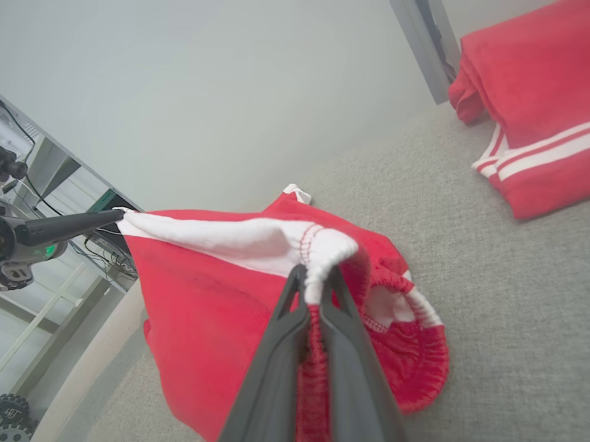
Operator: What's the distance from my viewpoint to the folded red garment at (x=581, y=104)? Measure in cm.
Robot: Approximately 14.9 cm
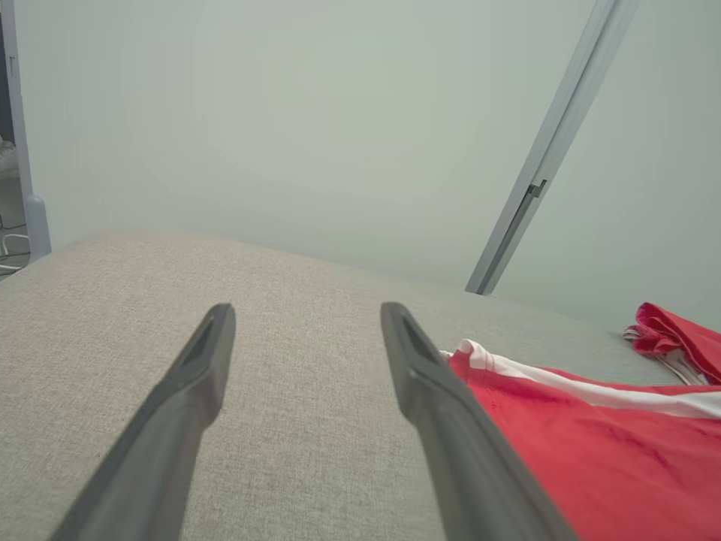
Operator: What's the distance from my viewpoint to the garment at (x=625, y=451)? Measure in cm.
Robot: Approximately 25.8 cm
